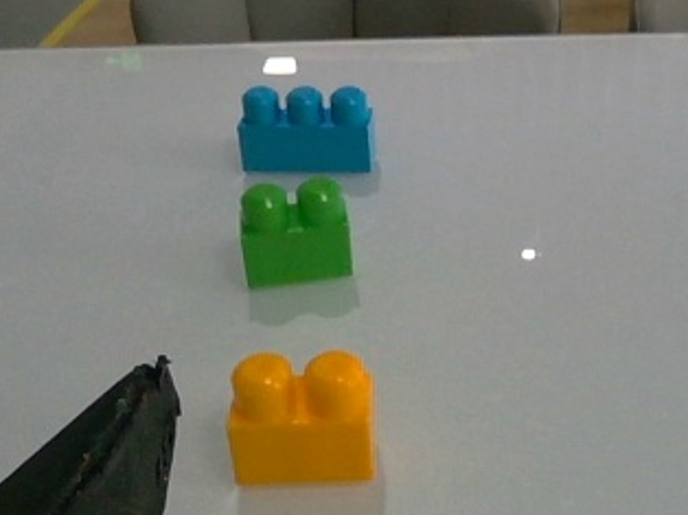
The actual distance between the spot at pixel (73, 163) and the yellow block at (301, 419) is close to 38.3 centimeters.
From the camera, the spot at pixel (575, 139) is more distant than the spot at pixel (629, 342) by 19.2 centimeters.
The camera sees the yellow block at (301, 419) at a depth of 39.1 centimeters.
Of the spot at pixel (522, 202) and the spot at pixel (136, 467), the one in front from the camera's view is the spot at pixel (136, 467).
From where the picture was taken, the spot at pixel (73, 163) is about 69.1 centimeters away.
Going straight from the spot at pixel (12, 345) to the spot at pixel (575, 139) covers 42.1 centimeters.
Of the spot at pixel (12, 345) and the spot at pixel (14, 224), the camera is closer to the spot at pixel (12, 345).
